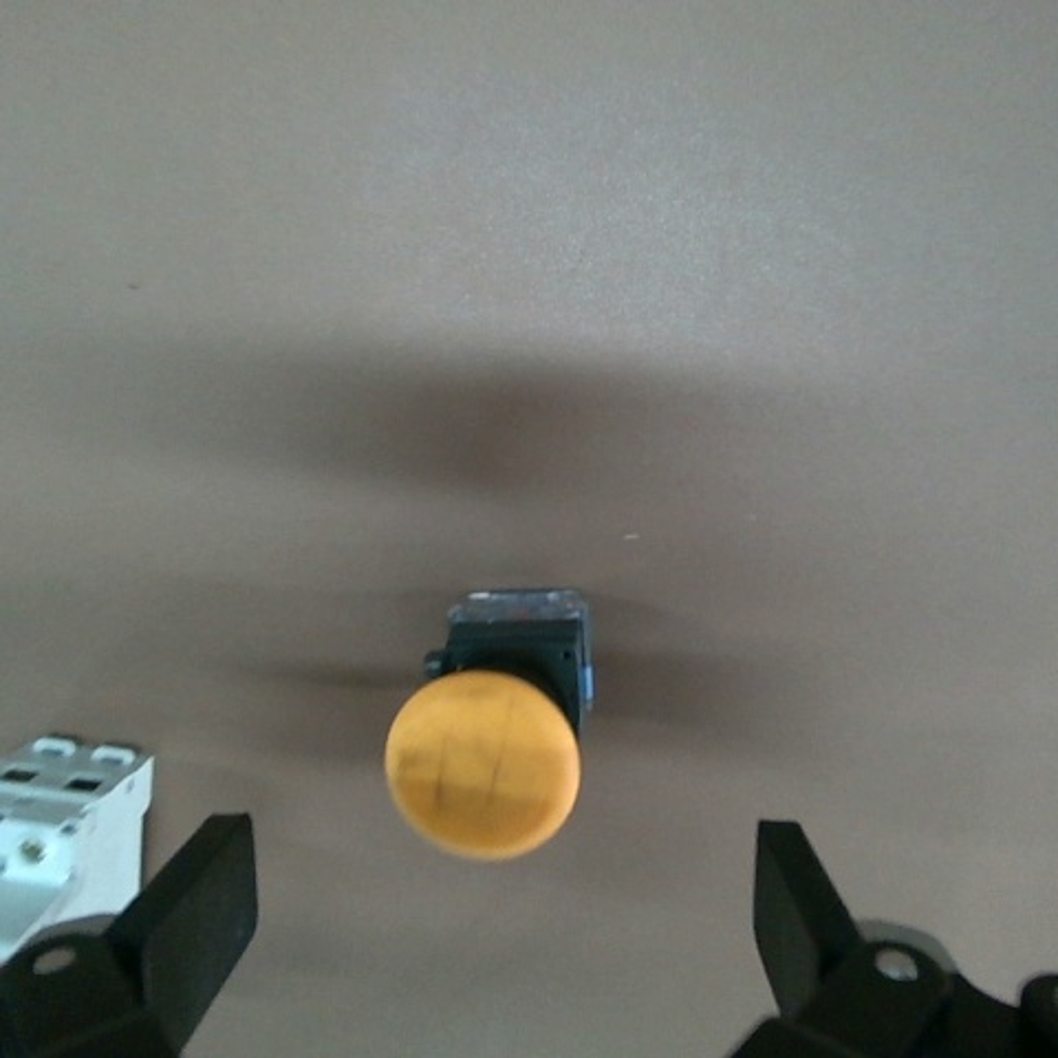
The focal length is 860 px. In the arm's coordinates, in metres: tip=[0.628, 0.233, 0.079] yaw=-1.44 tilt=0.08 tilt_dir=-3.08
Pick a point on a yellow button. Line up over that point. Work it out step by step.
Yellow button: pixel (483, 750)
Where the gripper would land: (514, 838)
Gap right in the image ≈ -0.006 m
Gap up in the image ≈ 0.018 m
Image right, in the arm's axes = (cos(yaw), sin(yaw)) = (cos(-1.44), sin(-1.44)) = (0.130, -0.991)
Image up, in the arm's axes = (-sin(yaw), cos(yaw)) = (0.991, 0.130)
Move = gap right * image right + gap up * image up = -0.006 * (0.130, -0.991) + 0.018 * (0.991, 0.130) = (0.017, 0.008) m
New position = tip + move = (0.628, 0.233) + (0.017, 0.008) = (0.645, 0.241) m
Length of the move = sqrt(0.017^2 + 0.008^2) = 0.019 m
Lined up already (within 0.02 m)? 0.019 < 0.02, so yes
